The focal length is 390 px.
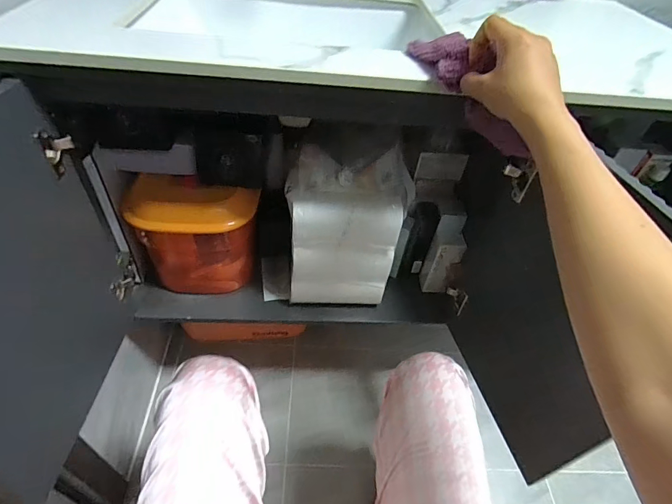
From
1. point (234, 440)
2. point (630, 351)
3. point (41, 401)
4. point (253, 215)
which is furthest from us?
point (253, 215)

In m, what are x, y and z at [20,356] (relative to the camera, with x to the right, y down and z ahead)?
(-0.388, 0.128, 0.481)

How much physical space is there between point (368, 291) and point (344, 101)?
1.124ft

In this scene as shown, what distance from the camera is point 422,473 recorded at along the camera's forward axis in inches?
17.27

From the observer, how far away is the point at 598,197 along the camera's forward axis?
0.287m

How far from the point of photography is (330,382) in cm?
101.0

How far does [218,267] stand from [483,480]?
1.743 feet

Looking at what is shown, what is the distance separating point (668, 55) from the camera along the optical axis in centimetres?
62.2

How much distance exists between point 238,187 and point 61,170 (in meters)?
0.250

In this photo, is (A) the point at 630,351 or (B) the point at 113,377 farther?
(B) the point at 113,377

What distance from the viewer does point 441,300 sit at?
85.3 cm

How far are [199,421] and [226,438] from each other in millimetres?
36

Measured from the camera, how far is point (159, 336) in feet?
3.226

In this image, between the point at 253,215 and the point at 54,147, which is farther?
the point at 253,215

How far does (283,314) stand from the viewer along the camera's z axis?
787 millimetres

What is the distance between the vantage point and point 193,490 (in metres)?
0.392

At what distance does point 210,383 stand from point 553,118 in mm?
441

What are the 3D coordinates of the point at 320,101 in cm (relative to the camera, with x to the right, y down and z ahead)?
(-2.5, -23.9, 62.2)

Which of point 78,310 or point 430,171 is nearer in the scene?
point 78,310

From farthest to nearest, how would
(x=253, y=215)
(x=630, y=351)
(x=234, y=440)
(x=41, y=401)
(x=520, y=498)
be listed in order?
(x=520, y=498) > (x=253, y=215) > (x=41, y=401) > (x=234, y=440) > (x=630, y=351)

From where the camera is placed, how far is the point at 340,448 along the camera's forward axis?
901mm

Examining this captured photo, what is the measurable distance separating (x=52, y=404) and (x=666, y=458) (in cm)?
65.2

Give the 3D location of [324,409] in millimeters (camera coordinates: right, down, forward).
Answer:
(-28, 388, 963)
